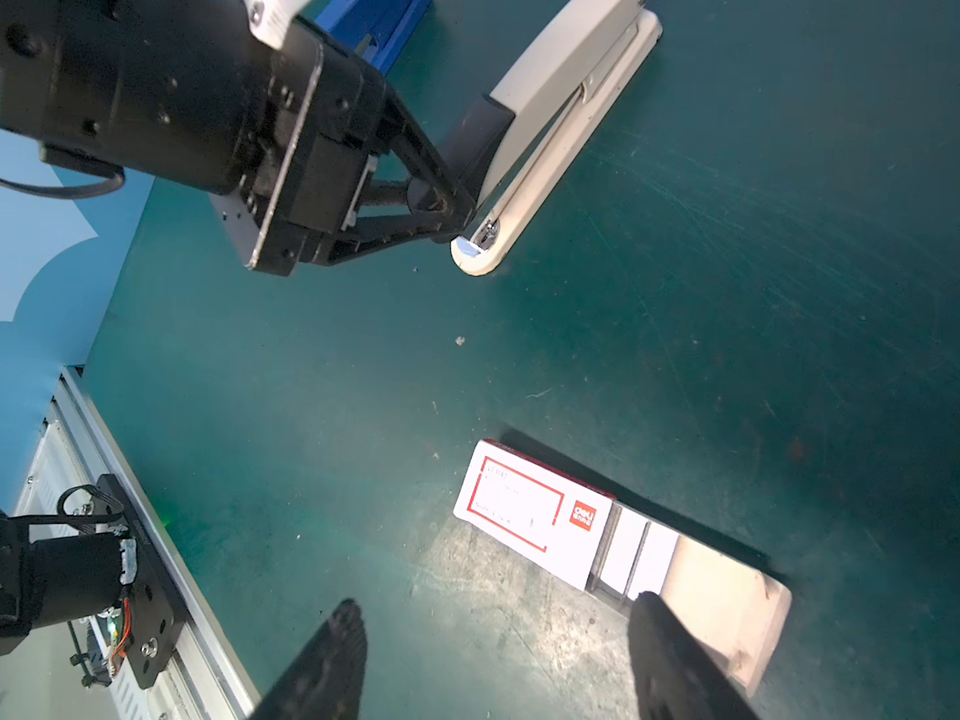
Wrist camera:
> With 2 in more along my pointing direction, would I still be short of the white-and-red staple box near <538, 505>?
Yes
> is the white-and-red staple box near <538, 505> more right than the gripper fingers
Yes
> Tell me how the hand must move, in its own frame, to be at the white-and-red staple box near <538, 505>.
1.0 in to the right, 2.3 in down and 3.7 in forward
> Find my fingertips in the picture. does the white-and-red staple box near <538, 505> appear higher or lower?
Higher
